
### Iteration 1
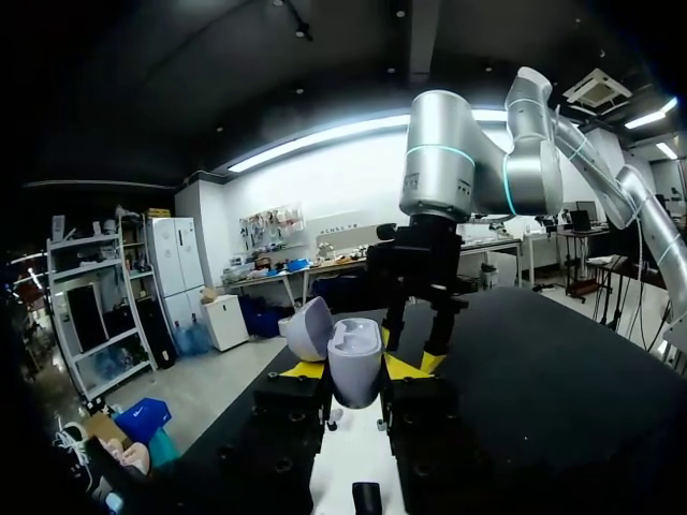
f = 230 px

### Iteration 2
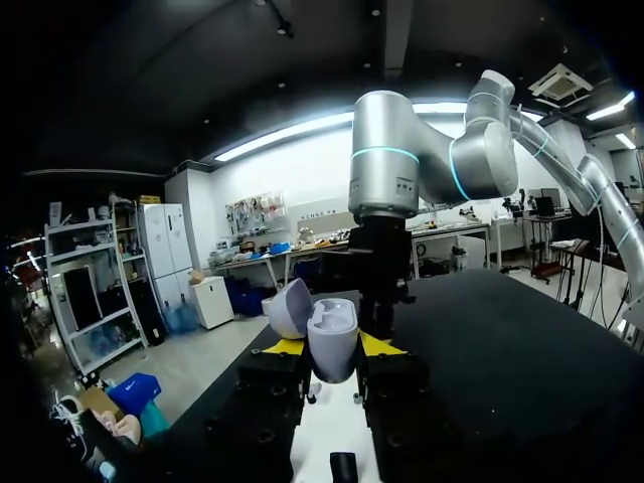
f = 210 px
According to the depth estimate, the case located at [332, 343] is 0.09 m from the camera.
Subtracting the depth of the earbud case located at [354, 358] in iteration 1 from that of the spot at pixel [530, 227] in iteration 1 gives 2.37 m.
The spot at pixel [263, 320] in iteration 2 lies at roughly 2.45 m from the camera.
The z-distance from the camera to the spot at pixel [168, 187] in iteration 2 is 2.93 m.
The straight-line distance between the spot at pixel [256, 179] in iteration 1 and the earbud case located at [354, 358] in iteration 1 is 3.94 m.
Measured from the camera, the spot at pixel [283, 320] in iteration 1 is 2.69 m away.
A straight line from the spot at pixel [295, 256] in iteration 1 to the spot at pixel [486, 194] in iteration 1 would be 3.19 m long.
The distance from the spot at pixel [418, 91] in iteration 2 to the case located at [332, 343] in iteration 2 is 3.36 m.
